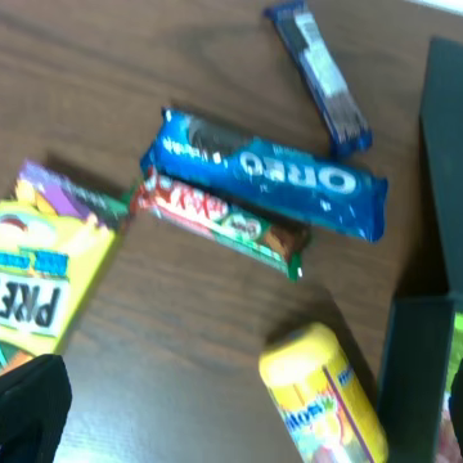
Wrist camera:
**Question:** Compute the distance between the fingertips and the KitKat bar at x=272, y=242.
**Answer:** 21.1 cm

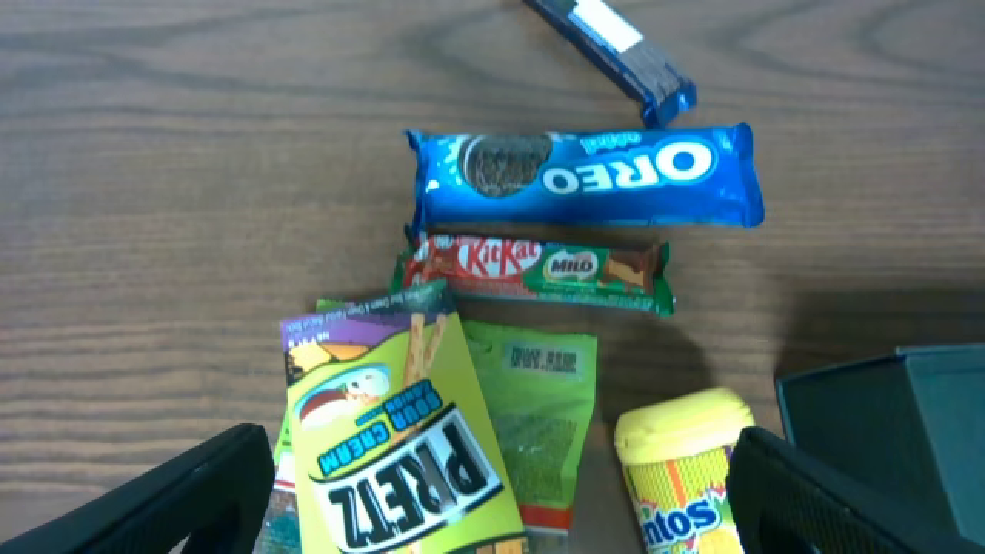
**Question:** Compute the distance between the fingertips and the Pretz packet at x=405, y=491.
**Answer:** 11.0 cm

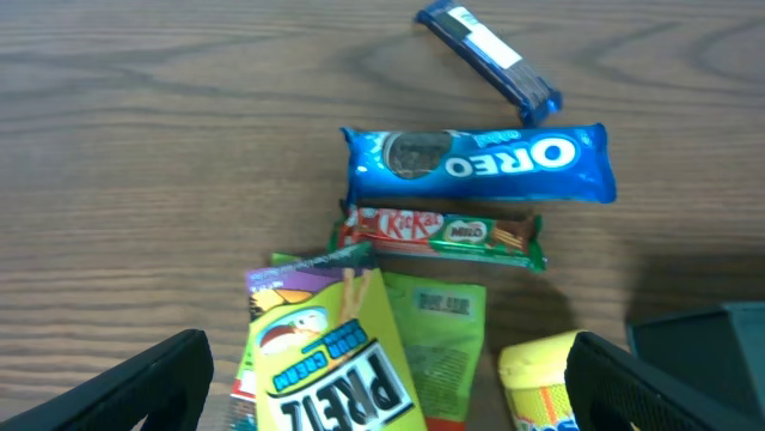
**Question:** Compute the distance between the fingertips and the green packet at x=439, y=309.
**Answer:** 15.8 cm

